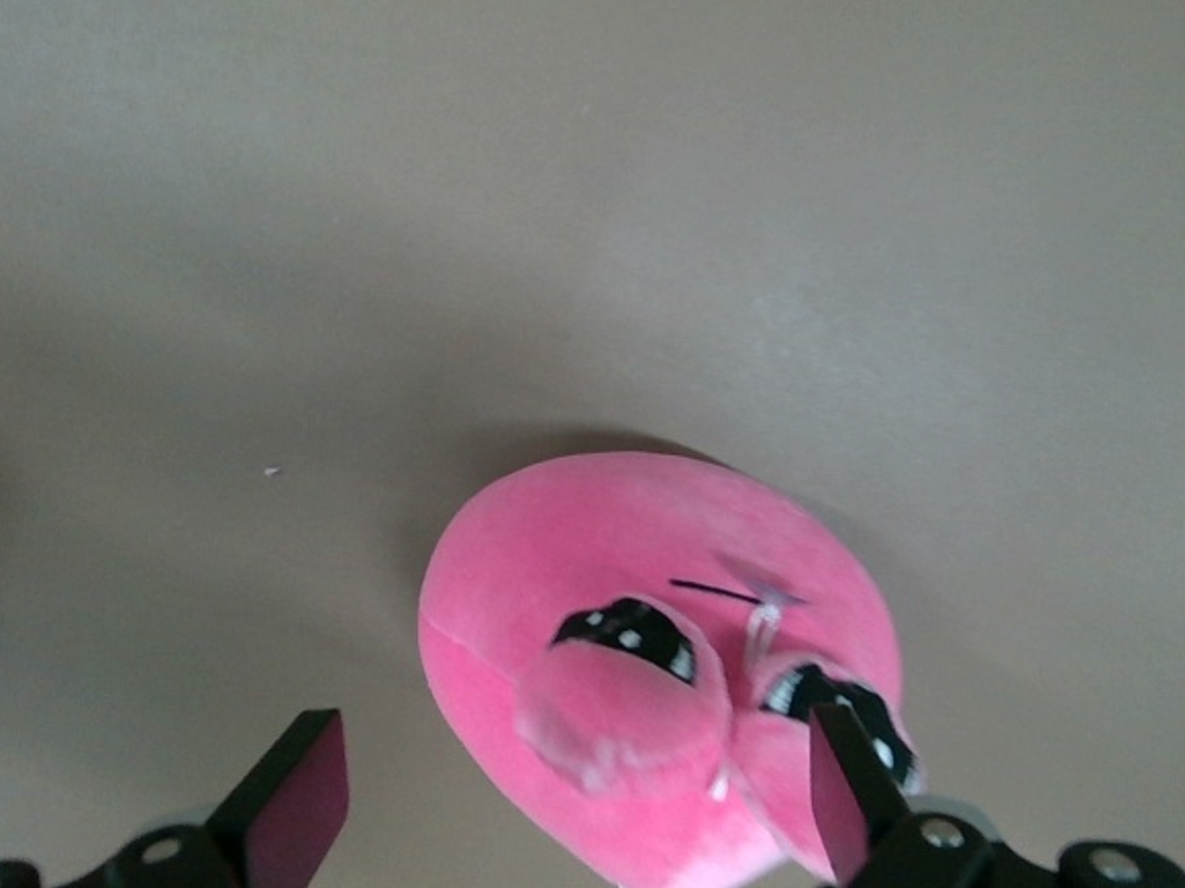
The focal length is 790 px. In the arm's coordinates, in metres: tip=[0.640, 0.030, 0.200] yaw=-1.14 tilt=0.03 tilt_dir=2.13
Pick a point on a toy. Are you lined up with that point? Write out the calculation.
Toy: at (637, 619)
Spot straight below the gripper: (590, 657)
Offset right in the picture ≈ 0.011 m
Offset up in the picture ≈ 0.006 m
Picture right, in the arm's axes = (cos(yaw), sin(yaw)) = (cos(-1.14), sin(-1.14)) = (0.418, -0.909)
Picture up, in the arm's axes = (-sin(yaw), cos(yaw)) = (0.909, 0.418)
Move = offset right × picture right + offset up × picture up = 0.011 × (0.418, -0.909) + 0.006 × (0.909, 0.418) = (0.010, -0.007) m
Goal = tip + move = (0.640, 0.030) + (0.010, -0.007) = (0.650, 0.023) m
Distance to move = √(0.010² + (-0.007)²) = 0.012 m
Lined up (within 0.02 m)? 0.012 < 0.02, so yes
